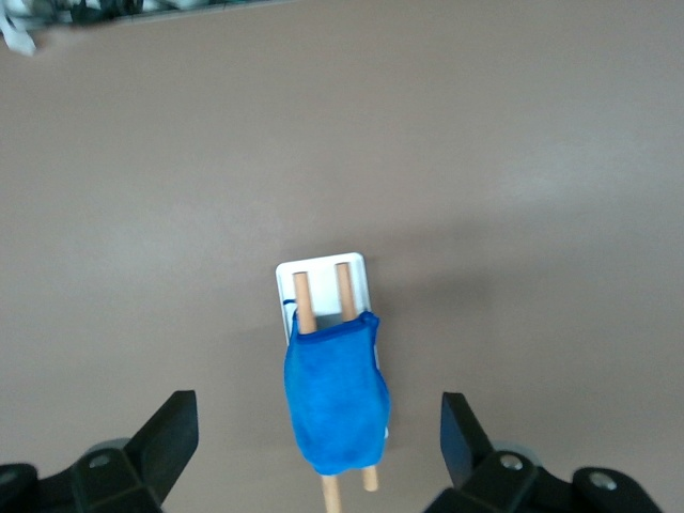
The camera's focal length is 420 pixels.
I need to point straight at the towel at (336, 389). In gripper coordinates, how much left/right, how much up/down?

0.1 centimetres right, 8.0 centimetres down

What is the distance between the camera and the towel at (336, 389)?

39.4 centimetres

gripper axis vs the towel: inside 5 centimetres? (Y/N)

N

